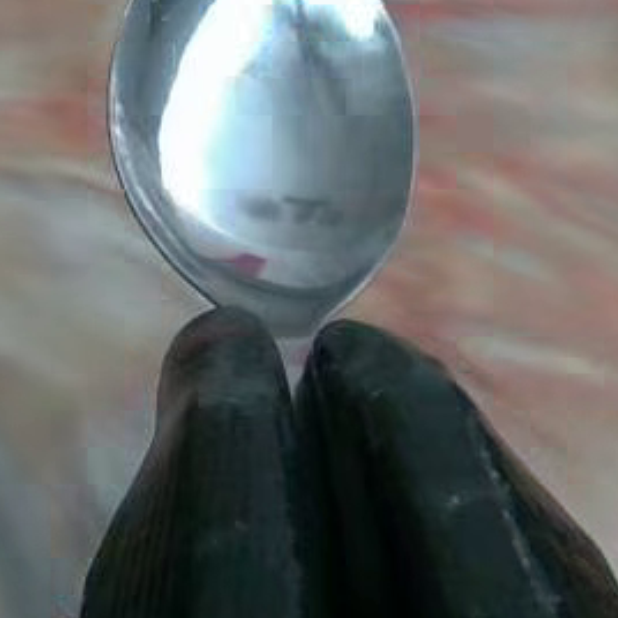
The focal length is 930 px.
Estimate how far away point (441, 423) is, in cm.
7.1
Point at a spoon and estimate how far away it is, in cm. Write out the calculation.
Position in the image: (264, 114)
Endpoints: (149, 233), (382, 0)
Size in pixels = √((382 - 149)² + (233 - 0)²) = 330 px
Actual size ≈ 4.7 cm
Distance = focal length × actual size / size in pixels = 930 × 4.7 / 330 = 13.2 cm
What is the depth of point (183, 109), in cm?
12.2
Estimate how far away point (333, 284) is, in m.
0.124
